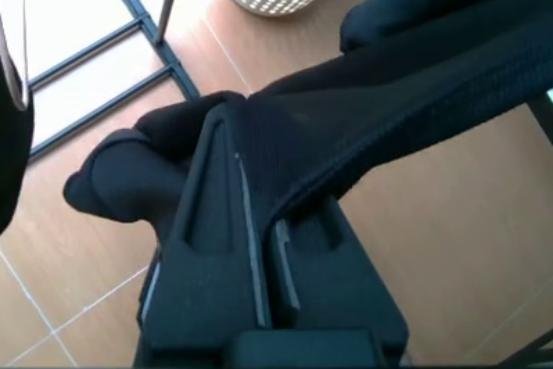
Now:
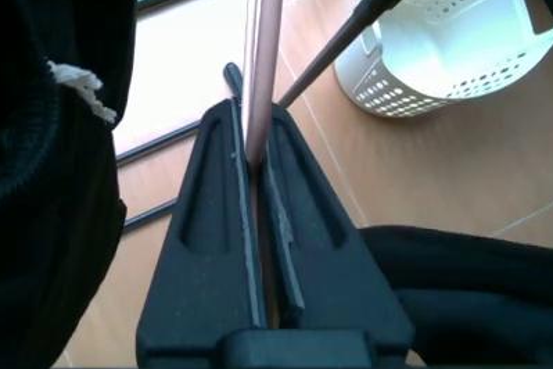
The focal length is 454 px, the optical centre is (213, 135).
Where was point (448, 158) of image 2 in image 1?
[329, 48]
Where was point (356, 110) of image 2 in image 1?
[244, 12]
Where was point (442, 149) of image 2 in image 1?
[323, 40]
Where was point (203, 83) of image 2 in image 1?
[99, 4]
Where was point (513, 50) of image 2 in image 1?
out of view
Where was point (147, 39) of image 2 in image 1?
out of view
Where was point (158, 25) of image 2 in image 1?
out of view
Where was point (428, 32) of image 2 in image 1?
out of view
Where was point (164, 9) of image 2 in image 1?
out of view
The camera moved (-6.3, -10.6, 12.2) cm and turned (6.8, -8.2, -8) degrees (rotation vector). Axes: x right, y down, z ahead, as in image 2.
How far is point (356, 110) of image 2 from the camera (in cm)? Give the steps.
In image 1: (244, 12)
Lens distortion: small
With the camera's turn undone = (244, 12) rotated by (-6.8, 8.2, 8) degrees = (322, 76)
Disparity in x = 322 − 356 = -34 px
Pixels from centre = 322 − 213 = 109 px
Depth = (focal length × move right − pixels from centre × move ahead) ÷ disparity = (454 × (-6.3) − 109 × 12.2) ÷ (-34) = (-2860.2 − 1329.8) ÷ (-34) = -4190 ÷ (-34) = 123.2 cm
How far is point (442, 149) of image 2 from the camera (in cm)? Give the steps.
In image 1: (323, 40)
Lens distortion: small
With the camera's turn undone = (323, 40) rotated by (-6.8, 8.2, 8) degrees = (401, 113)
Disparity in x = 401 − 442 = -41 px
Pixels from centre = 401 − 213 = 188 px
Depth = (focal length × move right − pixels from centre × move ahead) ÷ disparity = (454 × (-6.3) − 188 × 12.2) ÷ (-41) = (-2860.2 − 2293.6) ÷ (-41) = -5153.8 ÷ (-41) = 125.7 cm
